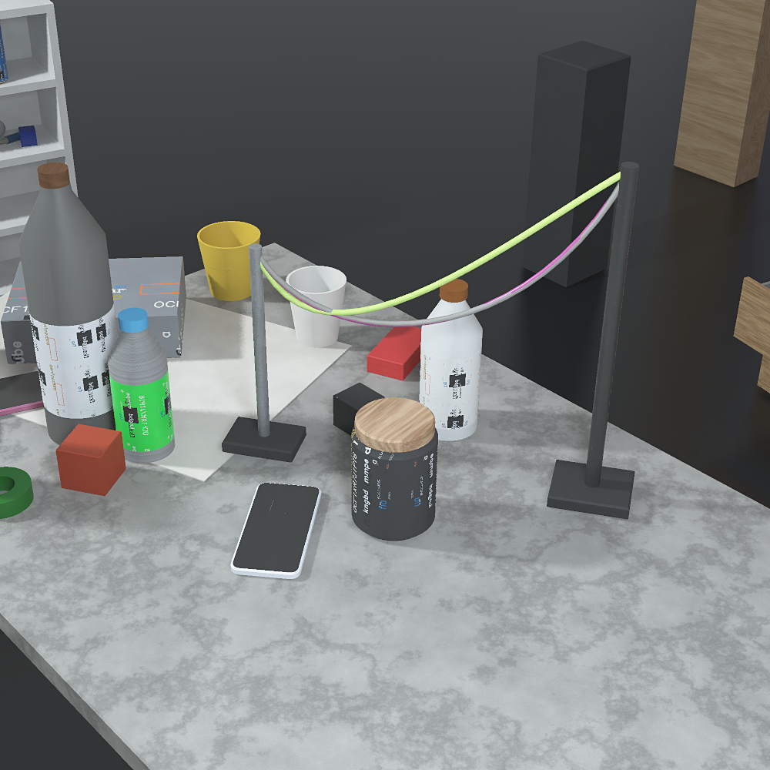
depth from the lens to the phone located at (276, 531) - 1.29m
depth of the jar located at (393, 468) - 1.24m
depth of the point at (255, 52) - 4.82m
